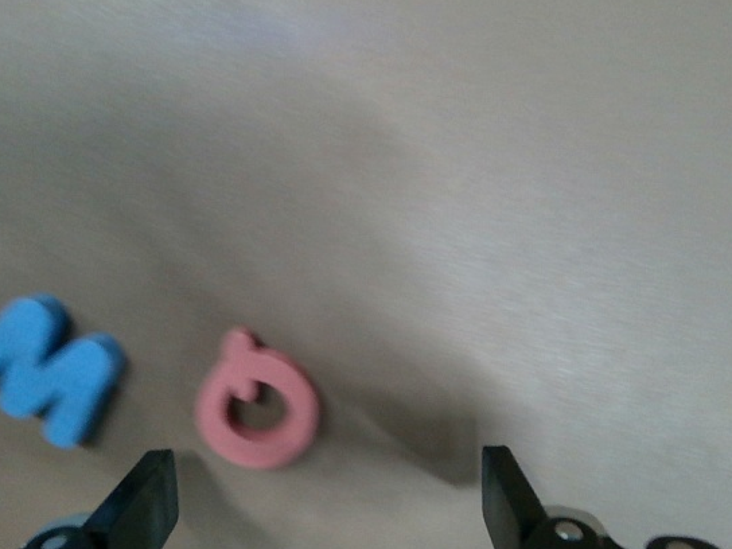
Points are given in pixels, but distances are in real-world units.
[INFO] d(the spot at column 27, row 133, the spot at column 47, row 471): 0.099 metres.
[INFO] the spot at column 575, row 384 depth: 0.155 metres.
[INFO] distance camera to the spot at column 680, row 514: 0.160 metres.
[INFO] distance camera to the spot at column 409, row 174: 0.148 metres.
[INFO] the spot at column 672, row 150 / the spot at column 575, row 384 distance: 0.074 metres.
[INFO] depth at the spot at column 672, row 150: 0.149 metres.
